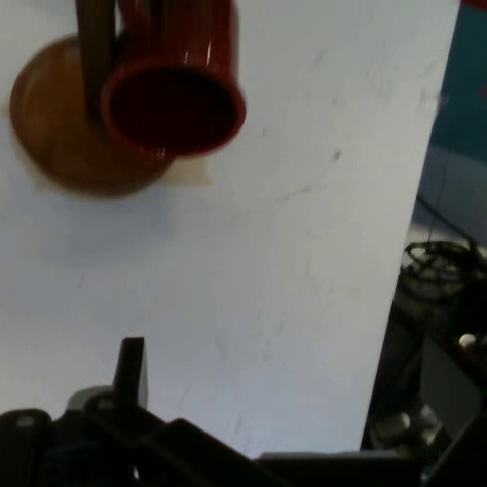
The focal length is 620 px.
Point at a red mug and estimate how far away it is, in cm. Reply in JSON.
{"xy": [173, 102], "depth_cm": 46.3}
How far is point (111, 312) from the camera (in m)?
0.459
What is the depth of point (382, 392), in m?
0.859
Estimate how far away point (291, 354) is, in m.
0.450
